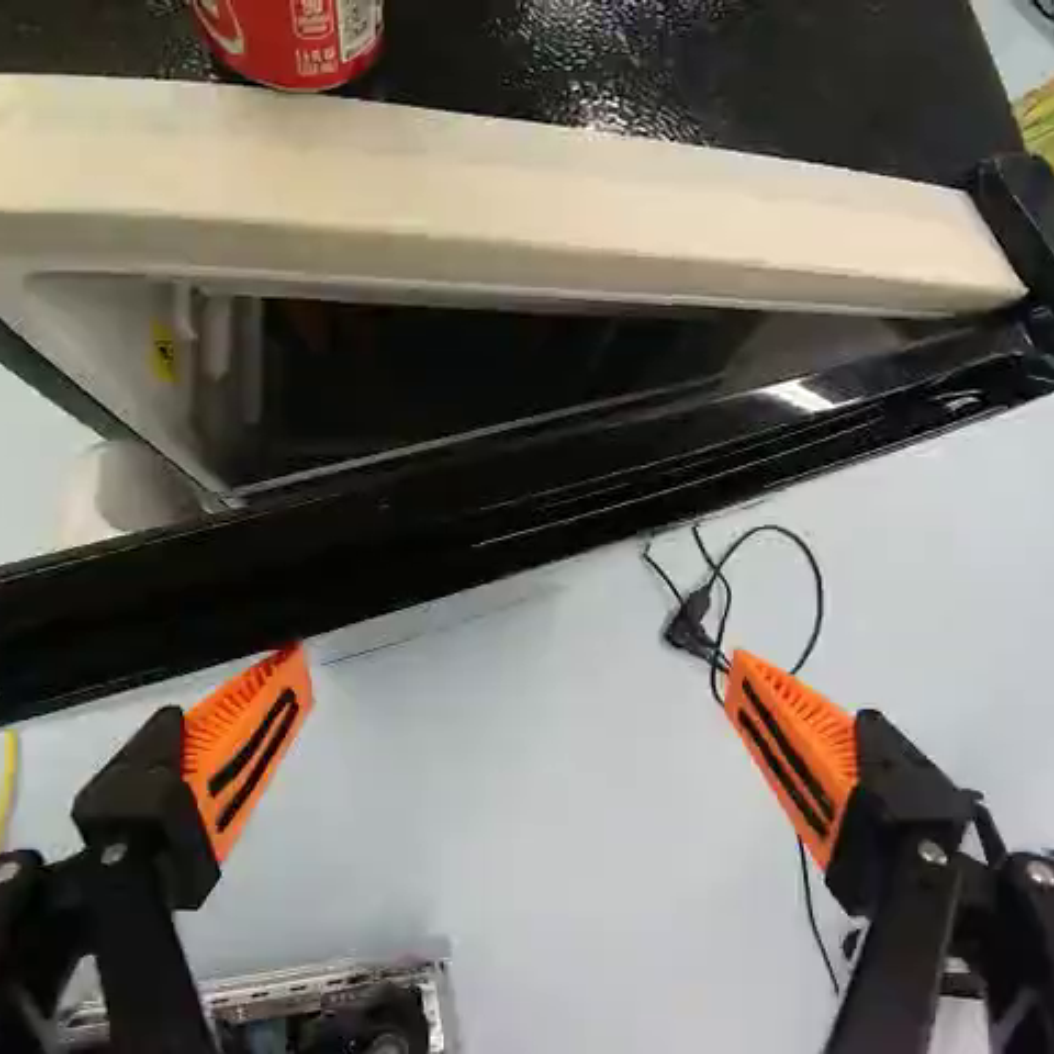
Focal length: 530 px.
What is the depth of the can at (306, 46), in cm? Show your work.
Real size ~ 5.6 cm
Edge pixels: (209, 46), (378, 46)
Apparent size = 378 - 209 = 169 px
Distance = focal length * real size / apparent size = 530 * 5.6 / 169 = 17.6 cm
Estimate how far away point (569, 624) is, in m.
1.00
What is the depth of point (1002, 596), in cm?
124.4
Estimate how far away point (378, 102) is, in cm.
18.7
